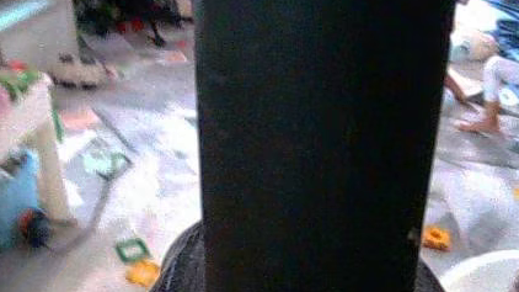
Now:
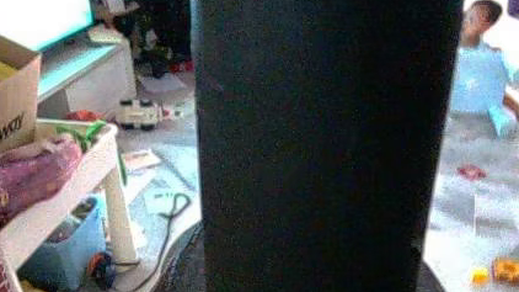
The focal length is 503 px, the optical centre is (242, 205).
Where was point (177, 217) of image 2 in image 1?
[117, 178]
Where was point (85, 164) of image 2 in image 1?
[14, 114]
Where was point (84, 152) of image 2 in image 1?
[12, 101]
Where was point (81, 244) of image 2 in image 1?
[11, 200]
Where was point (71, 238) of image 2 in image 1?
[0, 193]
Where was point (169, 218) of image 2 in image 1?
[107, 179]
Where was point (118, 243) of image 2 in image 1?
[52, 201]
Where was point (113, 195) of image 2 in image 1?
[47, 151]
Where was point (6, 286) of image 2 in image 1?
out of view
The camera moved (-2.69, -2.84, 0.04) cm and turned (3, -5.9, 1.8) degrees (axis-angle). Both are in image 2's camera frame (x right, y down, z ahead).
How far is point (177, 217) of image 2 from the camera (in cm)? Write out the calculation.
Same point in image 1: (117, 178)
Lens distortion: small
Corrected for the turn = (117, 178) rotated by (-3, 5.9, -1.8) degrees = (171, 208)
Shift in y = 208 - 217 = -9 px, too small to triangulate
Estimated depth: about 153.1 cm
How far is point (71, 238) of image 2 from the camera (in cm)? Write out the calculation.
Same point in image 1: (0, 193)
Lens distortion: small
Corrected for the turn = (0, 193) rotated by (-3, 5.9, -1.8) degrees = (61, 226)
Shift in y = 226 - 238 = -12 px
Pixels from centre = 226 - 205 = 21 px
Depth = (focal length * move down - pixels from centre * move ahead) / shift = (503 * (-2.84) - 21 * 0.04) / (-12) = (-1428.52 - 0.84) / (-12) = -1429.36 / (-12) = 119.1 cm
